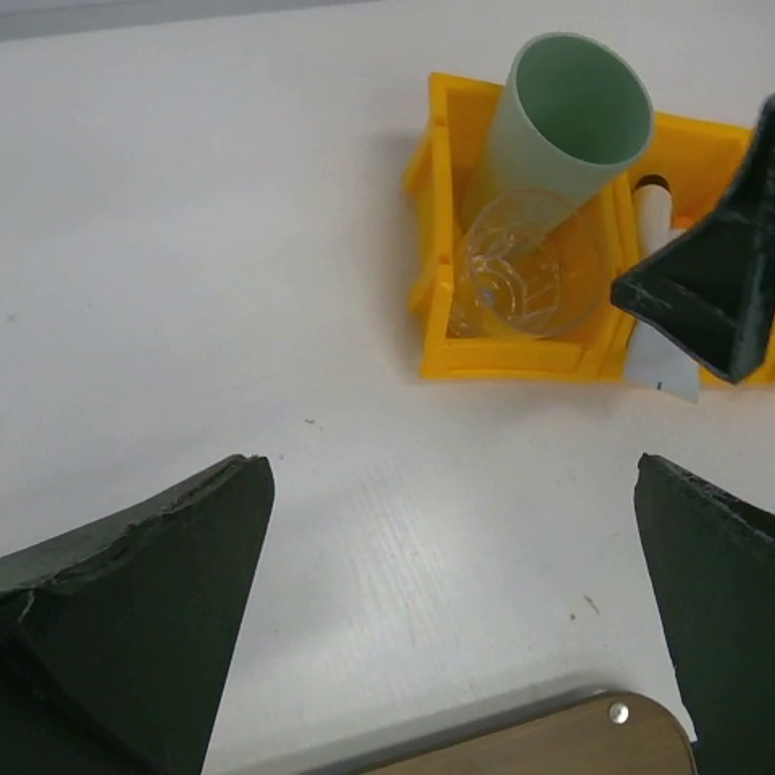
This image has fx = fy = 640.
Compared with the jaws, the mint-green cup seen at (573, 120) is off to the right.
